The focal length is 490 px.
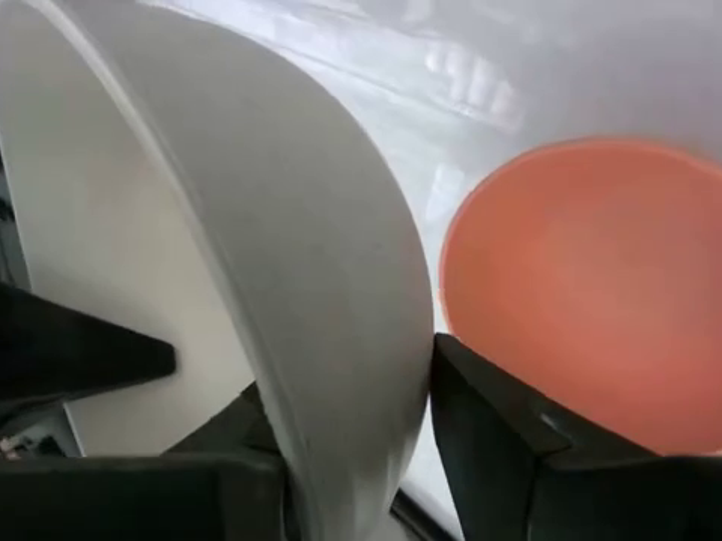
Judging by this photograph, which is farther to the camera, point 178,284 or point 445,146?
point 445,146

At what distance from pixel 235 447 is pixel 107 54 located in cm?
5.2

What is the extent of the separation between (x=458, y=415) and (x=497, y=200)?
22.1 centimetres

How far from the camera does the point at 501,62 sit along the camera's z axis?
0.972ft

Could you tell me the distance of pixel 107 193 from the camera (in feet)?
0.515

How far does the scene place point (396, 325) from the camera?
0.277 feet

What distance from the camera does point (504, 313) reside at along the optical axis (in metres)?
0.302

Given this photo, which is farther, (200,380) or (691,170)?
(691,170)

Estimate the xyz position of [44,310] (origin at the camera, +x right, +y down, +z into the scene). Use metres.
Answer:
(-0.108, 0.014, 0.159)

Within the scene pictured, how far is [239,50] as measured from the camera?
85 mm

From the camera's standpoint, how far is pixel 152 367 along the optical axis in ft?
0.570

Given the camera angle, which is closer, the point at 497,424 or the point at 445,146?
the point at 497,424

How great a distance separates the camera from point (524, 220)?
294mm

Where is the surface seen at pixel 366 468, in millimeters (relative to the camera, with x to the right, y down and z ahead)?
(1, 30, 74)

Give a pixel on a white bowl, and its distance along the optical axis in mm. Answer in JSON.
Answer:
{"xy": [297, 301], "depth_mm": 64}

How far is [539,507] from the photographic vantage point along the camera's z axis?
5.9 cm

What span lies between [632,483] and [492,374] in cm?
4.2

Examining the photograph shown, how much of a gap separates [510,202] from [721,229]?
0.327 feet
